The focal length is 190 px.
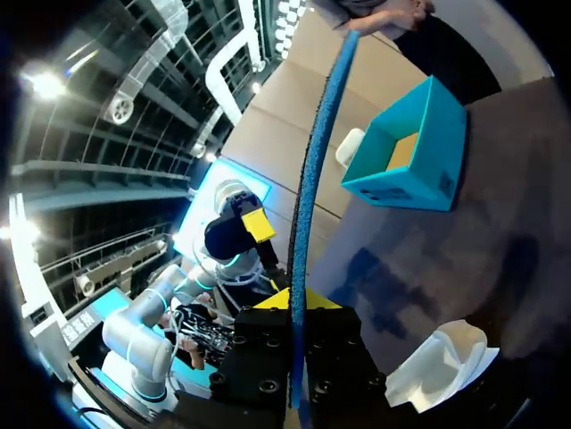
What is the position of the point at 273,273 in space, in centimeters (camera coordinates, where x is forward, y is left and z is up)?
(28.2, 3.9, -8.3)

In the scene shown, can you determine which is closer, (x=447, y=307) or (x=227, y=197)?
(x=447, y=307)

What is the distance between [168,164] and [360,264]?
649.2 centimetres

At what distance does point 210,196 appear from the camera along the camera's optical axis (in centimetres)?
166.9

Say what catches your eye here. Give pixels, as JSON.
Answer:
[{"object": "insole", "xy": [308, 179]}]

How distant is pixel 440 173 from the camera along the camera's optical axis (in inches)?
10.74

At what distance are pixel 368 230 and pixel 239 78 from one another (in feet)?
22.07

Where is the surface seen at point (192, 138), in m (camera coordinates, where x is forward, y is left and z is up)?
(4.950, 3.422, 2.627)

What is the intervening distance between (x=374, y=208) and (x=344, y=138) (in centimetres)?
155.9

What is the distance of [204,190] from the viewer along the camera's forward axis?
5.439 ft

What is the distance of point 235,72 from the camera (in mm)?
4395

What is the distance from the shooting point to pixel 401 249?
0.39m

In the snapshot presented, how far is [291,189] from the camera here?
1947 millimetres

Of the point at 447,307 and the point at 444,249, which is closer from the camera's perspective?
the point at 447,307

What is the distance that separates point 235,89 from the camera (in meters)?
4.99

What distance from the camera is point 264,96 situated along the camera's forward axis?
1.74 metres

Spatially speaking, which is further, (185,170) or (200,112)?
(185,170)

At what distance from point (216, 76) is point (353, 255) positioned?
16.757 ft
